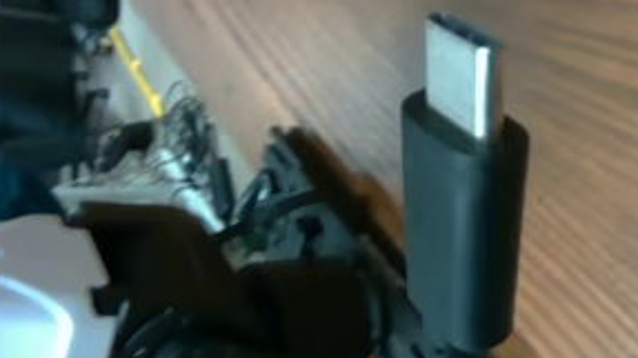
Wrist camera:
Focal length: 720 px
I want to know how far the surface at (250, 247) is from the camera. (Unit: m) 0.492 m
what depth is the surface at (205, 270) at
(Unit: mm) 323 mm
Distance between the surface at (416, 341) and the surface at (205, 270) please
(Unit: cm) 10.8 cm
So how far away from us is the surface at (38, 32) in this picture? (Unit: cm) 384.5 cm
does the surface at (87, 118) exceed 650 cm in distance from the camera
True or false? false
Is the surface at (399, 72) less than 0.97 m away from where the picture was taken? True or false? true
